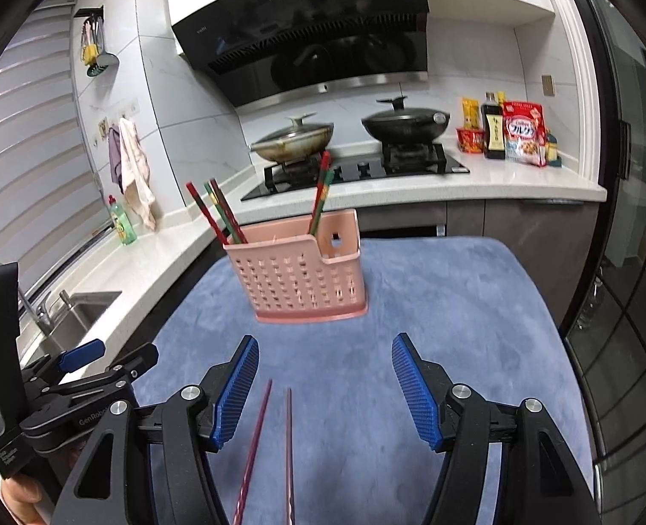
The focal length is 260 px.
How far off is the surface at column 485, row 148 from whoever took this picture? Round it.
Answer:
81 centimetres
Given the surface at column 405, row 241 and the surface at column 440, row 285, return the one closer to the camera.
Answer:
the surface at column 440, row 285
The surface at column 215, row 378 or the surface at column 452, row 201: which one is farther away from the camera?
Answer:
the surface at column 452, row 201
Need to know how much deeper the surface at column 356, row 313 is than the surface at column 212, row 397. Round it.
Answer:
32 centimetres
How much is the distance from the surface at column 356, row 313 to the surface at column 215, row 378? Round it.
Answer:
32 centimetres
